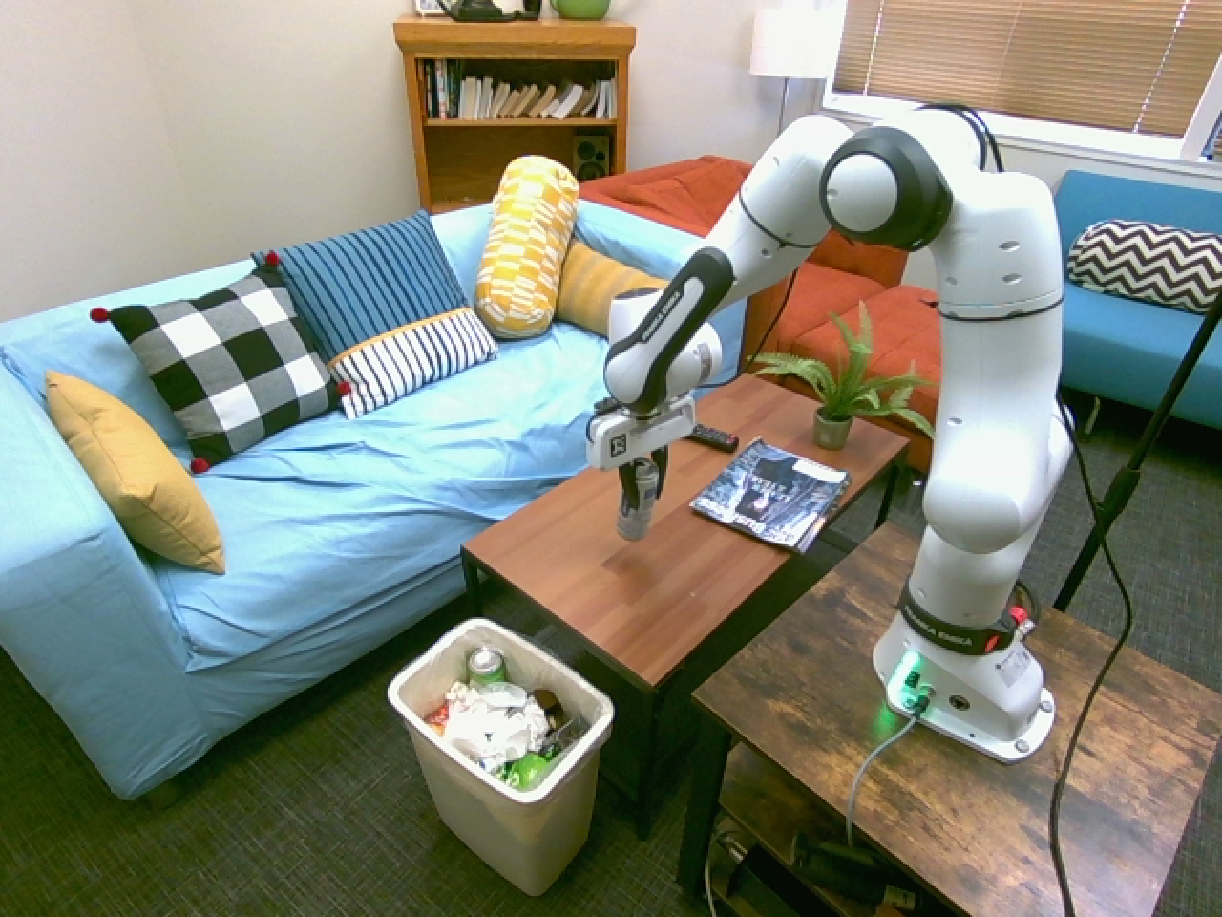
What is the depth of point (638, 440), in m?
1.164
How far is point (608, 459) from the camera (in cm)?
113.6
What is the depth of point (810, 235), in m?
0.828
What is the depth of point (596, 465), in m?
1.135
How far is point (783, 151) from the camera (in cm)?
79.2
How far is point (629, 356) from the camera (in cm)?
96.9
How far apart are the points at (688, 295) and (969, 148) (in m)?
0.318
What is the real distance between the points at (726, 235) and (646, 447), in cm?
40.2
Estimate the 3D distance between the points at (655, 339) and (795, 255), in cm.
19.1
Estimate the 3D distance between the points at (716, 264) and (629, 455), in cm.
38.2
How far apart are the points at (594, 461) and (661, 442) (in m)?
0.124
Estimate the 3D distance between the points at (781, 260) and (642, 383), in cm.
22.7
